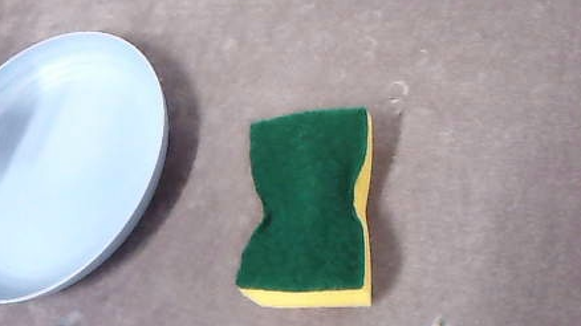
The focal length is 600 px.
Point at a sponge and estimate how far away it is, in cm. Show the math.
Location: (308, 255)
Endpoints: (303, 307), (305, 112)
Size in pixels = √((305 - 303)² + (307 - 112)²) = 195 px
True size ≈ 10.2 cm
Depth = focal length · true size / size in pixels = 600 · 10.2 / 195 = 31.4 cm
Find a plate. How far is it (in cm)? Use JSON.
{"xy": [21, 217], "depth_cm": 42.1}
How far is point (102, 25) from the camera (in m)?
0.47
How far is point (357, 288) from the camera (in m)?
0.28
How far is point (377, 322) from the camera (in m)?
0.30
